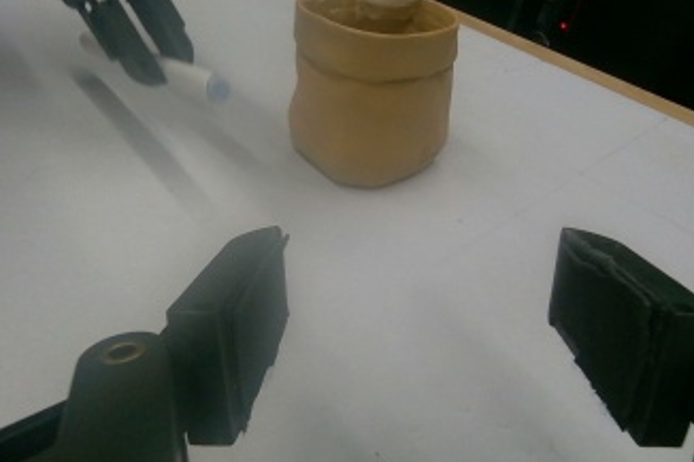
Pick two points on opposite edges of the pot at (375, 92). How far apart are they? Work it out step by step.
True size ≈ 7.4 cm
Opposite edges: (296, 84), (449, 93)
Apparent size = √((449 − 296)² + (93 − 84)²) = 153 px
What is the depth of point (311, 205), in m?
0.223
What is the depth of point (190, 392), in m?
0.071
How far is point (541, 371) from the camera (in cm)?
17.1
